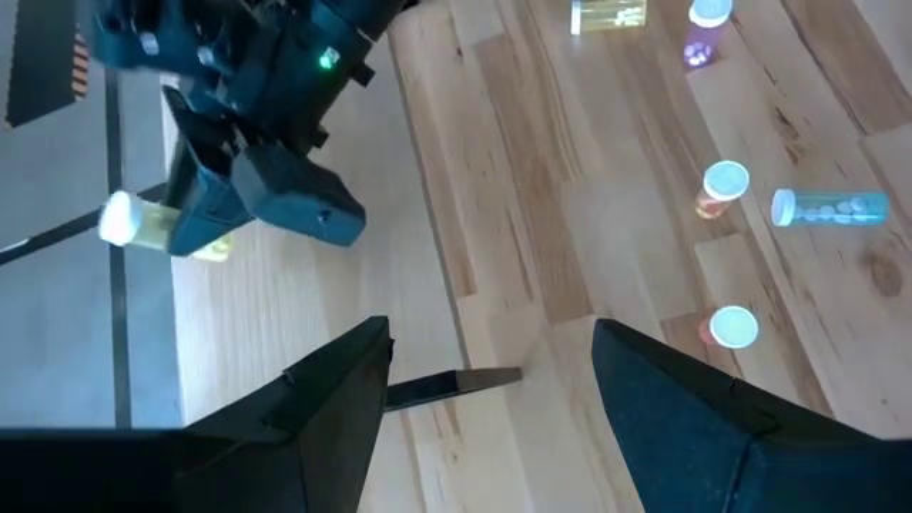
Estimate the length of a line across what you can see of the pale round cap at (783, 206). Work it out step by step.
Real size ≈ 2.7 cm
Opposite edges: (783, 188), (783, 225)
Size in the image = 225 − 188 = 37 px
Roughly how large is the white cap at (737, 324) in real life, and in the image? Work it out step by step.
Real size ≈ 2.6 cm
Opposite edges: (719, 343), (749, 312)
Size in the image = √((749 − 719)² + (343 − 312)²) = 43 px
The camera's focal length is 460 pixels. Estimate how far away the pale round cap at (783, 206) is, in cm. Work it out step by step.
Distance from the camera = focal length × real size ÷ size in the image = 460 × 2.7 ÷ 37 = 33.6 cm
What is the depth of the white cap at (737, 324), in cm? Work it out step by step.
Distance from the camera = focal length × real size ÷ size in the image = 460 × 2.6 ÷ 43 = 27.8 cm
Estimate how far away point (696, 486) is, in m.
0.071
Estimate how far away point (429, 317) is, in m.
0.260
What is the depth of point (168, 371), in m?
1.579
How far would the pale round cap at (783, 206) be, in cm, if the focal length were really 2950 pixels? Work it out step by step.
Distance from the camera = focal length × real size ÷ size in the image = 2950 × 2.7 ÷ 37 = 215.3 cm
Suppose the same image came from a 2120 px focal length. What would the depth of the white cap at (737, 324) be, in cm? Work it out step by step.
Distance from the camera = focal length × real size ÷ size in the image = 2120 × 2.6 ÷ 43 = 128.2 cm
